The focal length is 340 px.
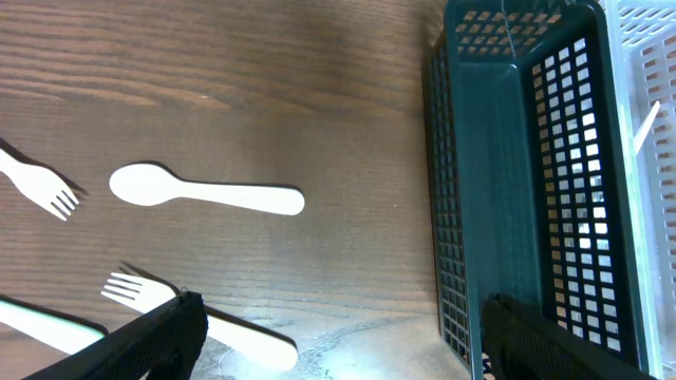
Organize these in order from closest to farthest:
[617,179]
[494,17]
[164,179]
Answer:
[617,179]
[494,17]
[164,179]

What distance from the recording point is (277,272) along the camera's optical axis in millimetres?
294

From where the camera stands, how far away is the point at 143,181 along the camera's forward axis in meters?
0.285

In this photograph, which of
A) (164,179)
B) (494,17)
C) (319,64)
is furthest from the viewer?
(319,64)

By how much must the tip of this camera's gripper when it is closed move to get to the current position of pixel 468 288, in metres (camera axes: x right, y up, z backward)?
(0.084, -0.030, -0.127)

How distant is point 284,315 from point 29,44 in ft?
1.022

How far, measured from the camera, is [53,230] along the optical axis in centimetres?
27.3

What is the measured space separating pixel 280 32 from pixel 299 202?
15.7 centimetres

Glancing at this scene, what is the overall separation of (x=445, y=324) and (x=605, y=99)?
0.214 meters

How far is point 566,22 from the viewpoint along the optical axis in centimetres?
27.3

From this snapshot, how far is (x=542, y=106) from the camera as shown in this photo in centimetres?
31.7

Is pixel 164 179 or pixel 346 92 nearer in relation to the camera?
pixel 164 179

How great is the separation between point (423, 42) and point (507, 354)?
0.311 m

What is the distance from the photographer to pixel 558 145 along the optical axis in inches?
11.78

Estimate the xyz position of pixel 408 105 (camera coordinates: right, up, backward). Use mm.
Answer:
(64, 80, -323)

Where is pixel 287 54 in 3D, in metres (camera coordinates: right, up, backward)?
(-0.048, 0.124, -0.312)

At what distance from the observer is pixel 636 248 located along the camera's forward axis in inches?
9.51

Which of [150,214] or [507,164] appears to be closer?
[150,214]

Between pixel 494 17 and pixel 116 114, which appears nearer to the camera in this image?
pixel 494 17

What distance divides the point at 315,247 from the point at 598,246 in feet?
0.735

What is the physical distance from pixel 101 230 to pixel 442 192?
11.04 inches

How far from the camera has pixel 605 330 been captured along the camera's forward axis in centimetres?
25.7

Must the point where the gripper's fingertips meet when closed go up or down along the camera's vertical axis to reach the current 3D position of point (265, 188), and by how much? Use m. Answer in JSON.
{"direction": "up", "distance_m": 0.035}

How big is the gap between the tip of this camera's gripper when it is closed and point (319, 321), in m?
0.215

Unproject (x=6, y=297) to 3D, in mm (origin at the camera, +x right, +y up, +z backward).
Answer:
(-260, -83, -265)

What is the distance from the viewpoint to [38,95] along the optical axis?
0.281 meters

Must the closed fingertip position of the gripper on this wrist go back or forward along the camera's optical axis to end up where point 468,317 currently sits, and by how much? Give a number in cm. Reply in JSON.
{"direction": "forward", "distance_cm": 12.9}
